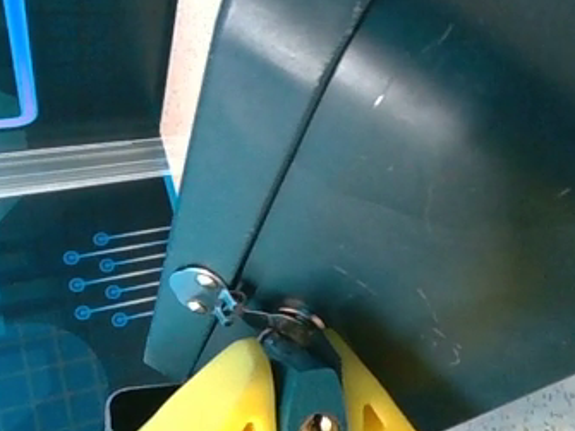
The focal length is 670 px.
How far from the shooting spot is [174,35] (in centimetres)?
72.3

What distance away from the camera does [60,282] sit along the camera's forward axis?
837 millimetres

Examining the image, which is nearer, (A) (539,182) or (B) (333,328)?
(A) (539,182)

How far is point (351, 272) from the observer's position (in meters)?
0.114

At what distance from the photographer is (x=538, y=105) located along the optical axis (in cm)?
7.6

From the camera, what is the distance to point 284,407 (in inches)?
4.66

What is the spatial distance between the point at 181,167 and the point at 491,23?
0.738m

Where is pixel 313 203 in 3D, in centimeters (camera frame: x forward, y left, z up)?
(10.3, -0.4, 0.2)

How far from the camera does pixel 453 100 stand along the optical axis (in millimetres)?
78

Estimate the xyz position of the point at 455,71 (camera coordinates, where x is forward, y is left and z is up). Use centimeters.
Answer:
(7.7, -1.9, 1.7)

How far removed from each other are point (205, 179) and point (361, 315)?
3.8 cm

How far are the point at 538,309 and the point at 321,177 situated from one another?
37mm

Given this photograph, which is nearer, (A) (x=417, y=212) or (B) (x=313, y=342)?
(A) (x=417, y=212)

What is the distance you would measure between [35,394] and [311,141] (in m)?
0.766

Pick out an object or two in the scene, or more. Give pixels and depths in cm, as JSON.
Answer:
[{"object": "padlock", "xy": [314, 399], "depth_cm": 11.7}, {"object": "dark box", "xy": [524, 119], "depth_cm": 7.6}]

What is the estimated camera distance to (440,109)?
78 millimetres

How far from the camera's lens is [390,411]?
0.126 m

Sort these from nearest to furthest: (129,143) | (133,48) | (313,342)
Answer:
(313,342)
(133,48)
(129,143)
